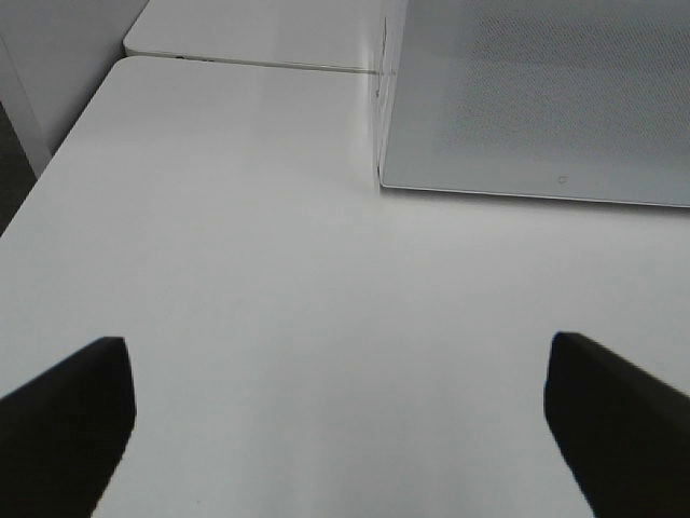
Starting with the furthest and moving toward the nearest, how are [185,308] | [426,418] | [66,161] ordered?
1. [66,161]
2. [185,308]
3. [426,418]

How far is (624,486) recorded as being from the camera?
0.094 metres

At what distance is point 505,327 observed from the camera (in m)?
0.415

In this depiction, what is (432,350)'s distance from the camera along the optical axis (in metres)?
0.400

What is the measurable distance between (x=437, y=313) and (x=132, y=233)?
275mm

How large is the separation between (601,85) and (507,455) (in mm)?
284

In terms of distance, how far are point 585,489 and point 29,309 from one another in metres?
0.427

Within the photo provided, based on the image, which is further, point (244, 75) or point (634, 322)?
point (244, 75)

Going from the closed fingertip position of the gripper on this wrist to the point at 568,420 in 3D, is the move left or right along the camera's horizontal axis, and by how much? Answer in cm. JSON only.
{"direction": "right", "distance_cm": 4.7}

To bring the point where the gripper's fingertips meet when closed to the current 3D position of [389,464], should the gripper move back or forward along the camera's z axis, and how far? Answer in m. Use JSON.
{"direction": "forward", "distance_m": 0.221}

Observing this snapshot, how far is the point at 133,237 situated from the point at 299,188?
158 millimetres

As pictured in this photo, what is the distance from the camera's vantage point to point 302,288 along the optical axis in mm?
437

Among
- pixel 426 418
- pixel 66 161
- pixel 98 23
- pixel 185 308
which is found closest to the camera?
pixel 426 418

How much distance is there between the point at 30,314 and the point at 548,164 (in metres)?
0.445

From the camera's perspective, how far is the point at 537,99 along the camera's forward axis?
0.429 meters

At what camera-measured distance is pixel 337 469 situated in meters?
0.339

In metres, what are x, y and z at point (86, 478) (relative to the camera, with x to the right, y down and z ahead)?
(-0.048, 0.045, 0.100)

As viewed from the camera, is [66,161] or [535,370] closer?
[535,370]

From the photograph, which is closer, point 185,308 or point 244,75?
point 185,308

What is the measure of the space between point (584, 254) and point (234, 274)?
11.95 inches

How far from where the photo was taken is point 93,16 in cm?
63.4

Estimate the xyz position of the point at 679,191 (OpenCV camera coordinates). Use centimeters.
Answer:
(30.6, -4.0, 48.8)

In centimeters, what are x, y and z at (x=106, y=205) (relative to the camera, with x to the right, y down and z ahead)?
(-22.0, -2.8, 49.9)

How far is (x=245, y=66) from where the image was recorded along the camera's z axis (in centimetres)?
67.3

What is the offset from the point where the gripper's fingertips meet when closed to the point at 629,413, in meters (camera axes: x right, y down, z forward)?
(0.049, -0.001, -0.029)

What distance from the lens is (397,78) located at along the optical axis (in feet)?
1.377

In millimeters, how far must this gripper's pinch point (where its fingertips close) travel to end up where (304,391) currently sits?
268
